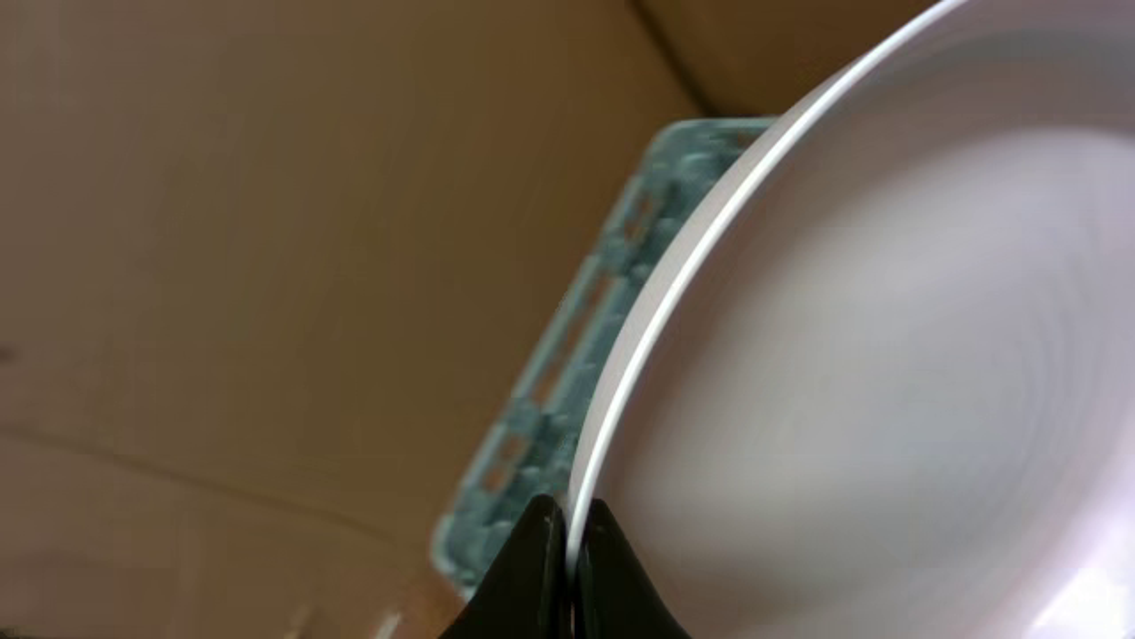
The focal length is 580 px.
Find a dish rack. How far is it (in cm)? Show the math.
Position in the image: (522, 462)
Endpoints: (458, 588), (717, 119)
Size in pixels = √((717 - 458)² + (588 - 119)²) = 536 px
Physical size ≈ 49.7 cm
Distance = focal length · physical size / size in pixels = 580 · 49.7 / 536 = 53.8 cm
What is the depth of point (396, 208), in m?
0.542
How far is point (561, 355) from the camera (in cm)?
57.7
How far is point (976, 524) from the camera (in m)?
0.155
